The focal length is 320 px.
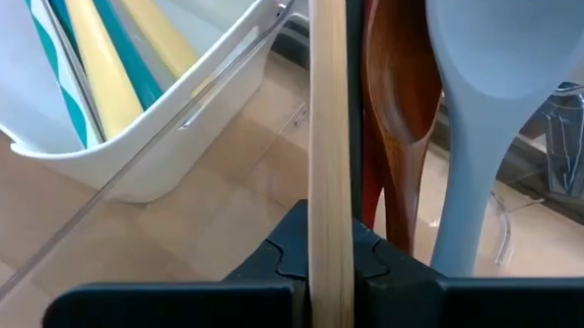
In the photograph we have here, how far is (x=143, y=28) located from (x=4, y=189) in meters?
0.111

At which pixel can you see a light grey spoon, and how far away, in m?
[474,96], 0.102 m

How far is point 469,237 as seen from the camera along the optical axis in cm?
10.5

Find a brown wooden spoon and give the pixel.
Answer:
(400, 115)

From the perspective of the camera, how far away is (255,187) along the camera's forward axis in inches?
7.16

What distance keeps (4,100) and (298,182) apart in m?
0.172

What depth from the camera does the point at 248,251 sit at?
16.8cm

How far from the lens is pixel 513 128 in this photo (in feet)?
0.339

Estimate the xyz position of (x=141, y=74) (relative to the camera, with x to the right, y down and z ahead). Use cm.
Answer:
(-7.8, -4.7, 16.5)

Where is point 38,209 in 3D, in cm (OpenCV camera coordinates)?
(-12.9, 2.3, 16.1)

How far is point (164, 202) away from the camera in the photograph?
6.75 inches

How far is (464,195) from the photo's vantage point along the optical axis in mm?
105

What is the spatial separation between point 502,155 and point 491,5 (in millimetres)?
49

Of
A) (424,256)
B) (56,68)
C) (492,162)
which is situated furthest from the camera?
(424,256)

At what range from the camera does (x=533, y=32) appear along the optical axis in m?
0.102

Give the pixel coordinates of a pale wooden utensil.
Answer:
[330,104]

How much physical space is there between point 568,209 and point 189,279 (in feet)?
0.746

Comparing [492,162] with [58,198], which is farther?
[58,198]

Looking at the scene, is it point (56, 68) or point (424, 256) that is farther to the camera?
point (424, 256)

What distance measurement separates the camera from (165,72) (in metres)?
0.178
